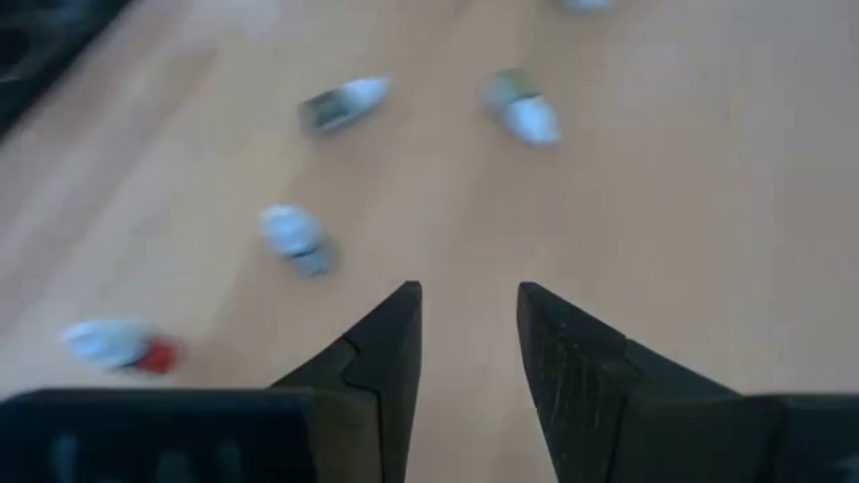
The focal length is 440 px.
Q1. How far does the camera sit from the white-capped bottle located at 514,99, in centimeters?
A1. 22.8 cm

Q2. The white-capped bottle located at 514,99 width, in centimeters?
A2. 2.5 cm

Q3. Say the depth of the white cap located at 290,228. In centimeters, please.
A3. 17.7 cm

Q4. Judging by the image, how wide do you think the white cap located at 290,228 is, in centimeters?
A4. 2.0 cm

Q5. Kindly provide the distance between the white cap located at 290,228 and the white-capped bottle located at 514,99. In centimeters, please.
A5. 13.3 cm

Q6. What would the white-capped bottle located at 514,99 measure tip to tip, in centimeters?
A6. 4.8 cm

